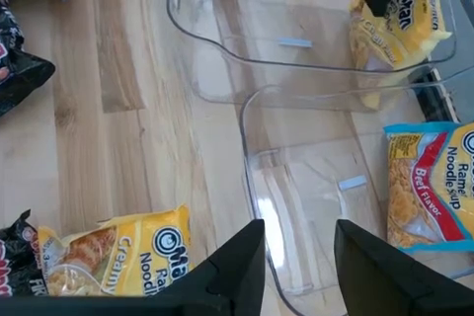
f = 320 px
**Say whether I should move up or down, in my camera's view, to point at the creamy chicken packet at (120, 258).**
Down.

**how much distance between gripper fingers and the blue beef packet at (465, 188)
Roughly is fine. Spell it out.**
Twenty-four centimetres.

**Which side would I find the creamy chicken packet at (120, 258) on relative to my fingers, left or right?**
Left.

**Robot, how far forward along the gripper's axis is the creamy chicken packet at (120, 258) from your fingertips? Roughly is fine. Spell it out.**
Eleven centimetres.

